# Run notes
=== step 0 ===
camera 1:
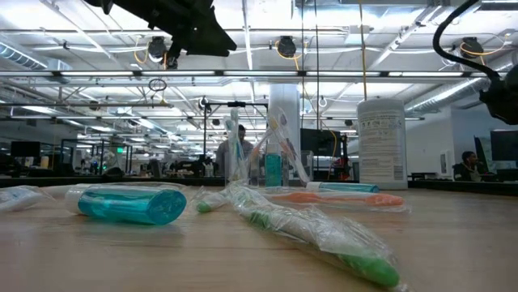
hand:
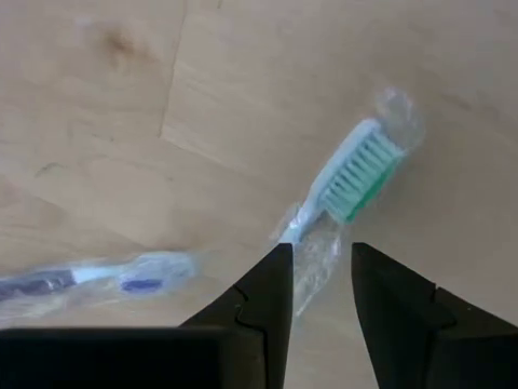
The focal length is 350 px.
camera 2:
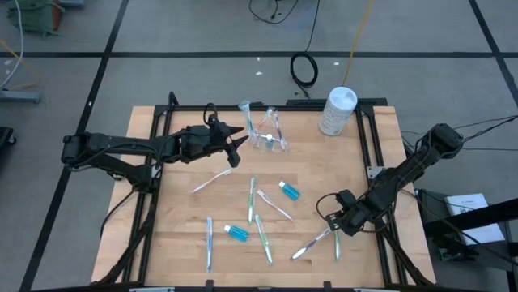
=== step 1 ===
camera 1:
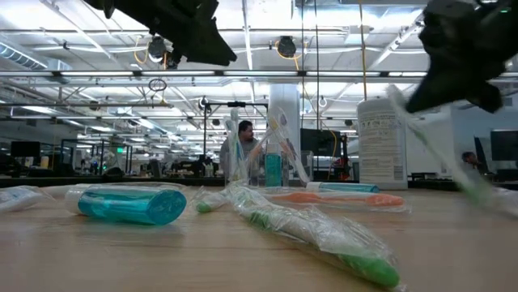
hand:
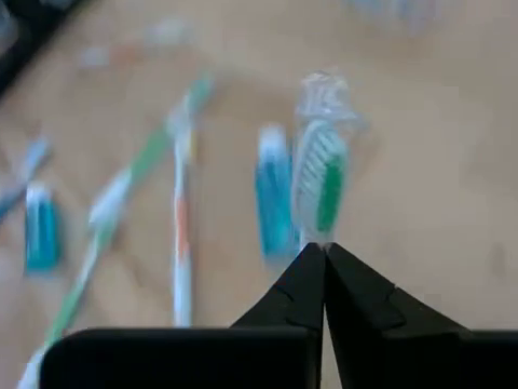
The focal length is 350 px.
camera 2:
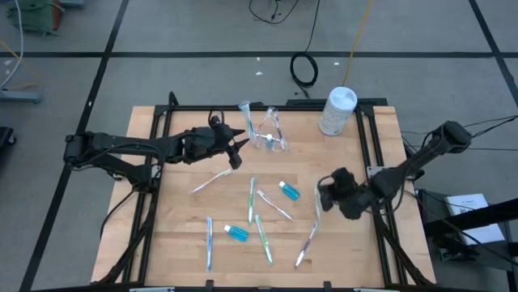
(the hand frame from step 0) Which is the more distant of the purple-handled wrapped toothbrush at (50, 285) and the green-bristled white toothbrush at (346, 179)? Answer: the purple-handled wrapped toothbrush
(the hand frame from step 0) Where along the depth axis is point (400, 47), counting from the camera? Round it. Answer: 10cm
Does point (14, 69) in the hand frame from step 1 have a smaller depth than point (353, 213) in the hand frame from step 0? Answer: no
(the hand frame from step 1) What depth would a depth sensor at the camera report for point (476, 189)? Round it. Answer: 19cm
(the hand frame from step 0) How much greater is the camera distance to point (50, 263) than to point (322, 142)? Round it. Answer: 7cm
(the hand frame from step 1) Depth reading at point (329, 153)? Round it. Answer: 14cm
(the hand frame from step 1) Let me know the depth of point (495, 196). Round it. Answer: 19cm
